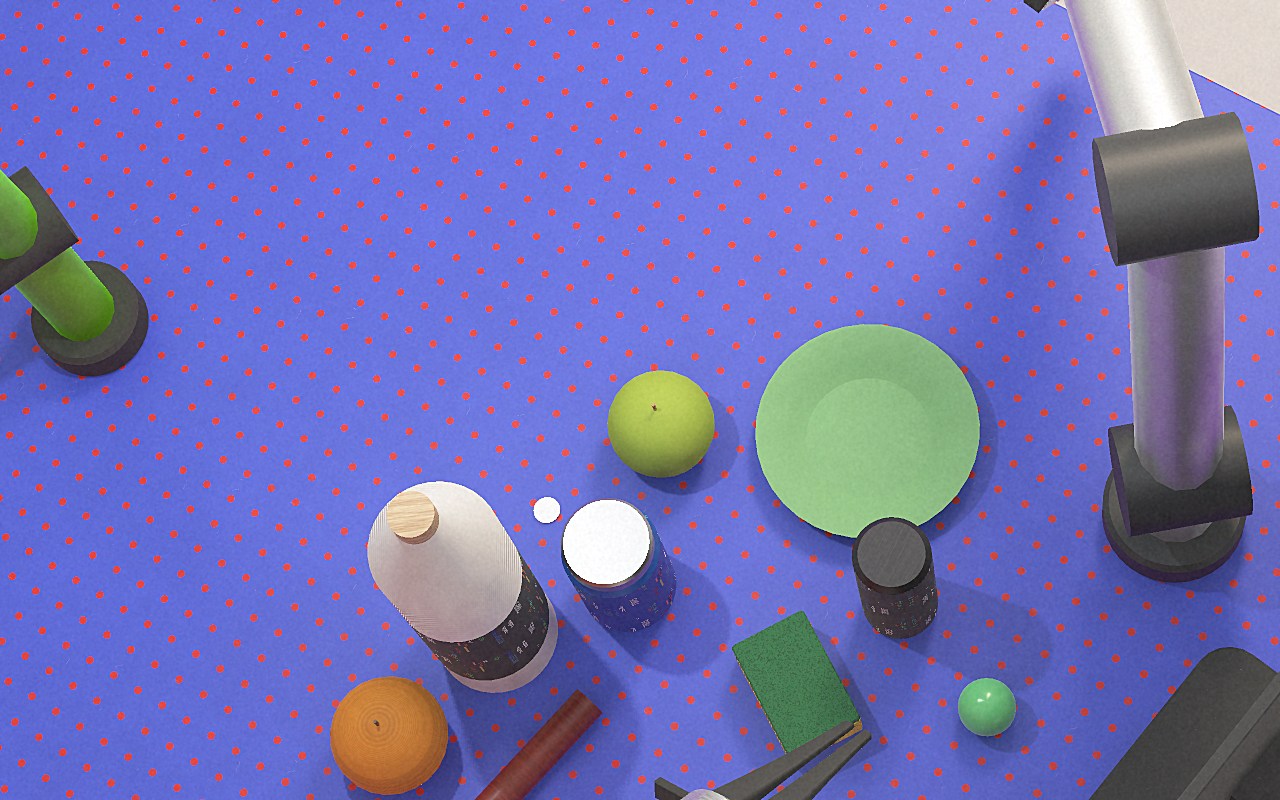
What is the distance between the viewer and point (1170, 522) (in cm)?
198.7

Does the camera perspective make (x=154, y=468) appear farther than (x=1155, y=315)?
Yes

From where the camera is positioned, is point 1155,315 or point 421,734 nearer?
point 1155,315

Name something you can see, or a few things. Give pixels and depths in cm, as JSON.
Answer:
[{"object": "coin", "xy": [547, 510], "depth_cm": 216.6}, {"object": "bottle", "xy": [463, 586], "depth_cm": 190.2}]

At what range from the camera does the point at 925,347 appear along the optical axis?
214.8 centimetres

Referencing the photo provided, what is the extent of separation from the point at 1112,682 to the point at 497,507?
17.94 inches

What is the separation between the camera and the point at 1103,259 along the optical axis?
7.131 feet

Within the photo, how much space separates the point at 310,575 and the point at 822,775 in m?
0.573

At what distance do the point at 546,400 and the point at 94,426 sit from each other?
34.0cm

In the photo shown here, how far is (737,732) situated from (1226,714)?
0.336m

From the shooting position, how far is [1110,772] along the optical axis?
2051 mm

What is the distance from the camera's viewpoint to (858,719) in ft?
6.744

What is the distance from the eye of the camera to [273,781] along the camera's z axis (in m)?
2.132

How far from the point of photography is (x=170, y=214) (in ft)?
7.477

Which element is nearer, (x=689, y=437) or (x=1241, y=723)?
(x=1241, y=723)

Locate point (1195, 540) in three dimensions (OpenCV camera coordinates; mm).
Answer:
(382, 97, 2066)

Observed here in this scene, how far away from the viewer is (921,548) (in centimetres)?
198.6

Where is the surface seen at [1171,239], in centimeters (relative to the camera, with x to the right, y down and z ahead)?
(30.3, -9.1, 171.2)
